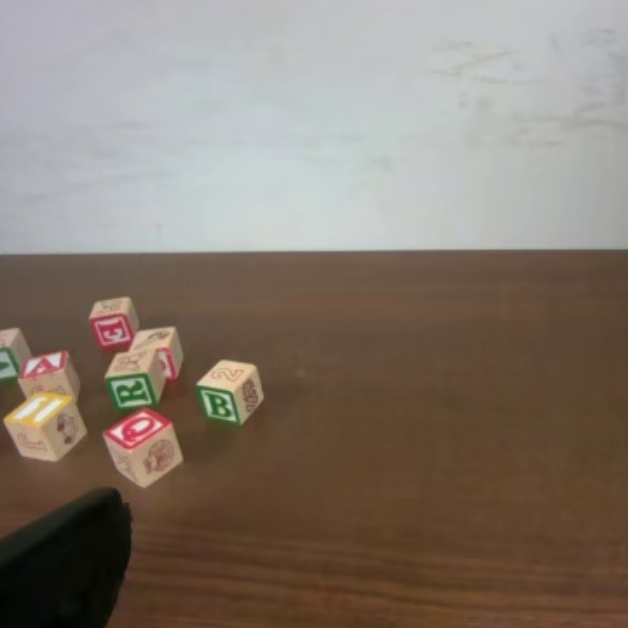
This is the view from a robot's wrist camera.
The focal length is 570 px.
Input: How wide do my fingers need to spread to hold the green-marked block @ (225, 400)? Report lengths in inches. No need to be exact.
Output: It measures about 2 inches.
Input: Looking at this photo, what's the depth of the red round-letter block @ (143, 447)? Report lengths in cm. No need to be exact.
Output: Estimated at 33 centimeters.
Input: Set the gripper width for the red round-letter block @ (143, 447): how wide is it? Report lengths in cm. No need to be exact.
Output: About 4 centimeters, judging by the image.
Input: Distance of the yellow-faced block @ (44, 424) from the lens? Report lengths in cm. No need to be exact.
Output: Around 35 centimeters.
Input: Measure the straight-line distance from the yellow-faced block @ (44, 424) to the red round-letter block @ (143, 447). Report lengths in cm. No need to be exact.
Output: Around 7 centimeters, point to point.
